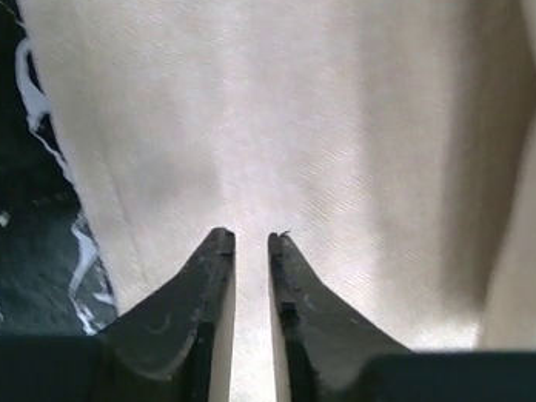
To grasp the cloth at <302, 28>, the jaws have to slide right.
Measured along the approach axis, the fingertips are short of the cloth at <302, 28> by two inches.
